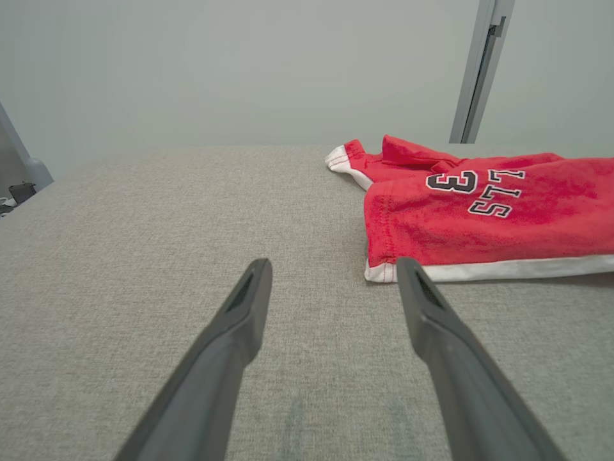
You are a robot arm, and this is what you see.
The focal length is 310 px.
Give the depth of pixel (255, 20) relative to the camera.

Pixel (255, 20) sits 0.588 metres from the camera.

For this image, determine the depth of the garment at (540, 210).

The garment at (540, 210) has a depth from the camera of 0.195 metres.

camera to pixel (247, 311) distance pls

The scene depth at pixel (247, 311) is 0.082 metres.

